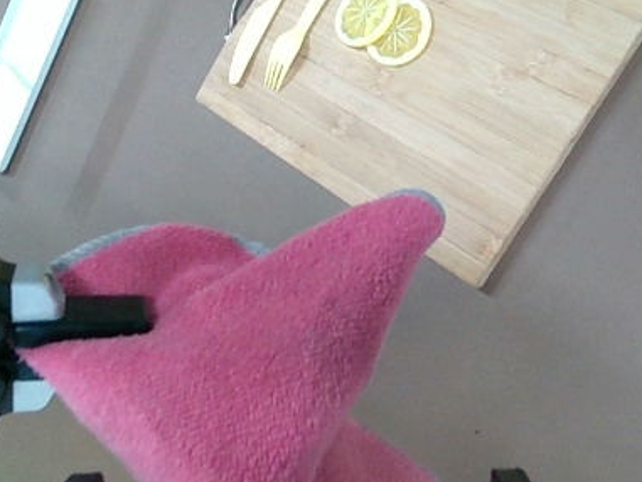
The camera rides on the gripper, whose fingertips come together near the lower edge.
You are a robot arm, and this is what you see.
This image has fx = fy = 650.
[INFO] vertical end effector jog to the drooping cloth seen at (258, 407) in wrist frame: 1.0 centimeters up
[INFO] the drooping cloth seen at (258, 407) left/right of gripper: left
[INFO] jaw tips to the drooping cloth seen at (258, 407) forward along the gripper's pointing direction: 2.3 centimeters
